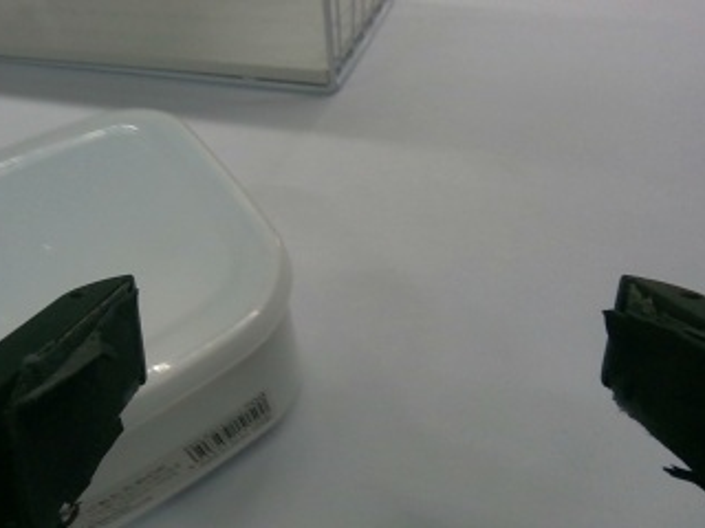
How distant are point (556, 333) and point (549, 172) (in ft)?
0.315

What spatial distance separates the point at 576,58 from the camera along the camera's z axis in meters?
0.313

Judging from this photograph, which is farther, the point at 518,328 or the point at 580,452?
the point at 518,328

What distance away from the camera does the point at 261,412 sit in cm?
16.1

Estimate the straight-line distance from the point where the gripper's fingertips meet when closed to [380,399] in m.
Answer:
0.071

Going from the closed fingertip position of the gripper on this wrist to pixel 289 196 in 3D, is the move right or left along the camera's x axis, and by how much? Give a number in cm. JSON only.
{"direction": "left", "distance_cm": 3.5}

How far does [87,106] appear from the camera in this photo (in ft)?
1.024

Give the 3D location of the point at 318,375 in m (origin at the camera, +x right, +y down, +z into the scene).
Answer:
(-0.013, 0.041, 0.177)

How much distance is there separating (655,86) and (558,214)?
133mm

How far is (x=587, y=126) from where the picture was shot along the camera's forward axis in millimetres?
267

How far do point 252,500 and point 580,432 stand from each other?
0.355 feet

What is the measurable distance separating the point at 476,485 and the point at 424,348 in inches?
1.99

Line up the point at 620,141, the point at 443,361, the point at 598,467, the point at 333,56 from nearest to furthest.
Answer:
1. the point at 598,467
2. the point at 443,361
3. the point at 620,141
4. the point at 333,56

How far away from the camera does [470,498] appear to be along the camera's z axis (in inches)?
5.81

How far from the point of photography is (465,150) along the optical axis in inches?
10.19

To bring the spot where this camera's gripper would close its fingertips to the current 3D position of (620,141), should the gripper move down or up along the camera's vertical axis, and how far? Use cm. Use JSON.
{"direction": "up", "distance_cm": 7.1}

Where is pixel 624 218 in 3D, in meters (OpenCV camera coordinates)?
(0.122, -0.020, 0.221)

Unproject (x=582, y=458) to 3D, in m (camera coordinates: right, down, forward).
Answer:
(0.072, 0.062, 0.154)

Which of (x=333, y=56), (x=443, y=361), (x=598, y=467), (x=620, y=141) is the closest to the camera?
(x=598, y=467)

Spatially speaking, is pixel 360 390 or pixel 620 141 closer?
pixel 360 390

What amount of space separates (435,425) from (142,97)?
282mm

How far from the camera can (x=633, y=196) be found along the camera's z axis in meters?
0.230

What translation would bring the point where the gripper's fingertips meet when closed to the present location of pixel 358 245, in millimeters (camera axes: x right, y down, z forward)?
(-1, -15, 105)

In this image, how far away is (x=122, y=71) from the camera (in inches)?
13.28

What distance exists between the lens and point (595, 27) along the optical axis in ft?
1.106

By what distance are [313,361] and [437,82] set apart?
8.18 inches

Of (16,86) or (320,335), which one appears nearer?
(320,335)
